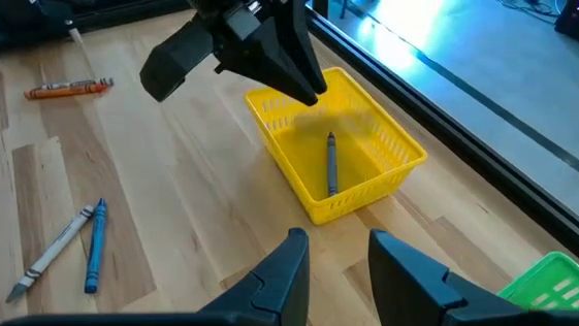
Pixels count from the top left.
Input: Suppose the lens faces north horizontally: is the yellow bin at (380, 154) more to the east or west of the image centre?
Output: east
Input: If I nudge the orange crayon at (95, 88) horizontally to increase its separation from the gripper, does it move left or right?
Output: left
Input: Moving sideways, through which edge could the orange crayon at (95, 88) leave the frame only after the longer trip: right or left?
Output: right
